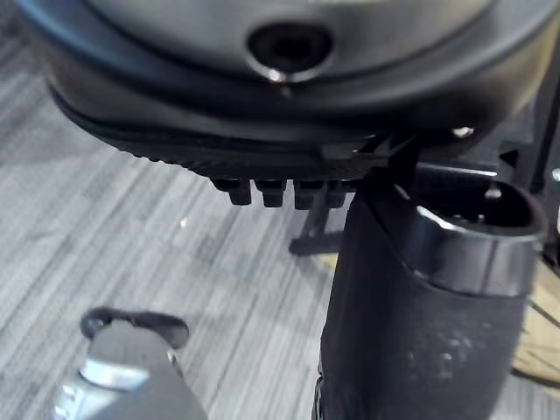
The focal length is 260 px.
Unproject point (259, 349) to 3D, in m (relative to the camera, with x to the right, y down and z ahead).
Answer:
(-0.082, 0.315, 0.667)

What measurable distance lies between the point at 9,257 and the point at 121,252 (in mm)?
183

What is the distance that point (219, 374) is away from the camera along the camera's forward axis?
61.6 centimetres

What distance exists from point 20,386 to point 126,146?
2.231 ft

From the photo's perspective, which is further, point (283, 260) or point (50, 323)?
point (283, 260)

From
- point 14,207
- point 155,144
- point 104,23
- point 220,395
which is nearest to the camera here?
point 104,23

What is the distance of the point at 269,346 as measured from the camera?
681 mm

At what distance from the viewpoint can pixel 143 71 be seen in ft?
0.139

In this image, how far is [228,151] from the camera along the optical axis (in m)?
0.061

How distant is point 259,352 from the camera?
0.666 metres

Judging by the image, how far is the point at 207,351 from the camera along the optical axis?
2.001ft

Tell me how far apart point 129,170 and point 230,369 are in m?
0.519

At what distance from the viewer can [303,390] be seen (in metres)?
0.710

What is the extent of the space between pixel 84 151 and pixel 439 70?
703 millimetres

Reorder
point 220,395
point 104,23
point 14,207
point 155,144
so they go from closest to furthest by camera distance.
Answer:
point 104,23 < point 155,144 < point 14,207 < point 220,395

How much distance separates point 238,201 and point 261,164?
74 mm

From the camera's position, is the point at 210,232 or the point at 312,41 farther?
the point at 210,232

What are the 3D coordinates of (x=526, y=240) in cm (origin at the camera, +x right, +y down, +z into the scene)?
(3.6, 0.2, 3.9)

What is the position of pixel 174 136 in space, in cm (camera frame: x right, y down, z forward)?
(-2.6, -2.0, 5.7)

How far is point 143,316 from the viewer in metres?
0.545

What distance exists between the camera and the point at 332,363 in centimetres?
6.3

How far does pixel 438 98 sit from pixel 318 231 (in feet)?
2.201

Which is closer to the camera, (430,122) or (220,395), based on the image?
(430,122)
